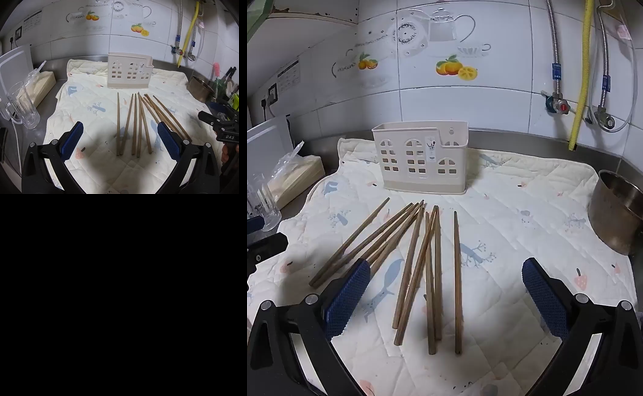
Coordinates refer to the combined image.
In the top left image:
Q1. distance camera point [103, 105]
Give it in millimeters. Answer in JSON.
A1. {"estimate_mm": 300}

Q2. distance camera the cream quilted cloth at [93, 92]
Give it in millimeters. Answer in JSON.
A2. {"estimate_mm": 346}

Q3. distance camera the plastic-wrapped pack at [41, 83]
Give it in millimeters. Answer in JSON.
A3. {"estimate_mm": 290}

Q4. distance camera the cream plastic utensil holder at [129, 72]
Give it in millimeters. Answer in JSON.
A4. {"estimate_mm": 353}

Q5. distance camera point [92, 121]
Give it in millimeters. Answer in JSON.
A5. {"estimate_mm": 241}

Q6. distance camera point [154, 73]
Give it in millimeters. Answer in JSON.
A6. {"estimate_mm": 488}

